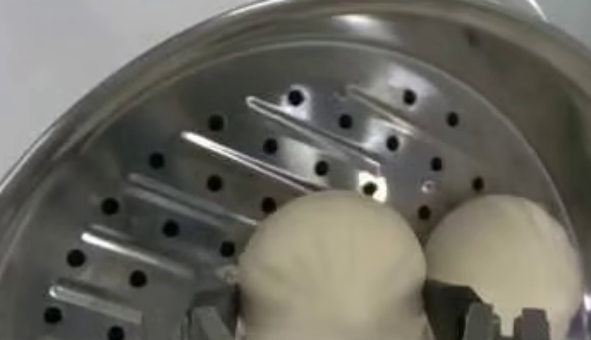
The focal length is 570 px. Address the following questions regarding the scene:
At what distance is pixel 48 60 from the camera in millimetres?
351

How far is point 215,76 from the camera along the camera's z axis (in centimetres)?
22.9

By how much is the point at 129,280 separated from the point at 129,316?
1.4 cm

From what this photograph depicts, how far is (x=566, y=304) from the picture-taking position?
0.232 meters

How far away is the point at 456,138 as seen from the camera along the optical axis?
0.872ft

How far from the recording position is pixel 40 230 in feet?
0.687

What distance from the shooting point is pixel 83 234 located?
21.7 centimetres

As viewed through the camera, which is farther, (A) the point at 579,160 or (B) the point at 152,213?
(A) the point at 579,160

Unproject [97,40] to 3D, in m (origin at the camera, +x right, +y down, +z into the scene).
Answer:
(-0.125, -0.082, 0.358)

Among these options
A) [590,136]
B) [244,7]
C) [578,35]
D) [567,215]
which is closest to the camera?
[244,7]

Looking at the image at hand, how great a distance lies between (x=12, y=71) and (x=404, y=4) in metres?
0.264

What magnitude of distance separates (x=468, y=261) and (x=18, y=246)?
0.176 metres

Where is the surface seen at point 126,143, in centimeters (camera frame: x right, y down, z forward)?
(-6.5, -1.0, 22.0)

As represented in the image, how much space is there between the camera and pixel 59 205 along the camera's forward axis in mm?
212

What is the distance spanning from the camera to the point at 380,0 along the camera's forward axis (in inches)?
6.99

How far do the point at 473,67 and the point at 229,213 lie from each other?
0.409ft

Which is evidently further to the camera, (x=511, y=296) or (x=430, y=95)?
(x=430, y=95)

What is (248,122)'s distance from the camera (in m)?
0.235

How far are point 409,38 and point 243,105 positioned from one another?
0.247 ft

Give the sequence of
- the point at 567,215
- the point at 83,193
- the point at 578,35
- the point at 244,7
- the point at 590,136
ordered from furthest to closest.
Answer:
the point at 578,35
the point at 567,215
the point at 590,136
the point at 83,193
the point at 244,7

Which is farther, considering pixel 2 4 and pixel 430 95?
pixel 2 4

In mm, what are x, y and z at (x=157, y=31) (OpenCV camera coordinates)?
(-90, -90, 370)

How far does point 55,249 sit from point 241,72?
0.324ft
